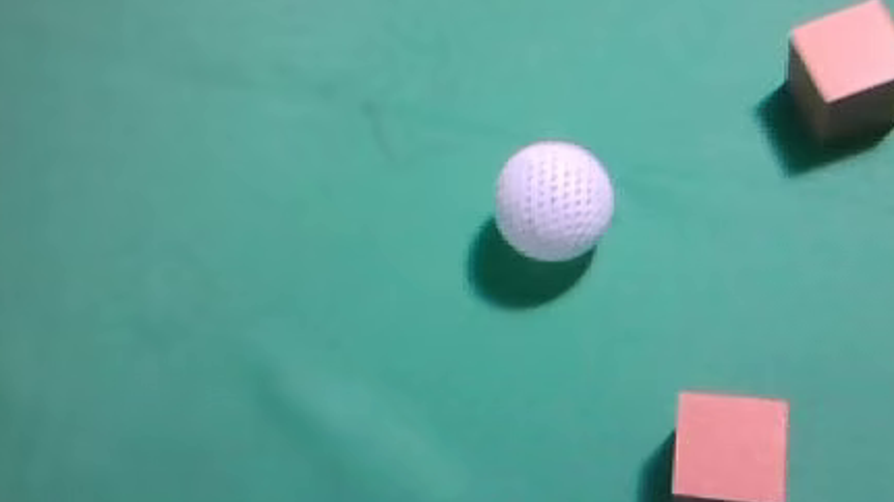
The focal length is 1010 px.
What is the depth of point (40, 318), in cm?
39.7
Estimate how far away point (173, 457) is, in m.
0.364
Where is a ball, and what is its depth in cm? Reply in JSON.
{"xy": [554, 204], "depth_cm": 33.0}
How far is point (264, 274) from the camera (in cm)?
38.4
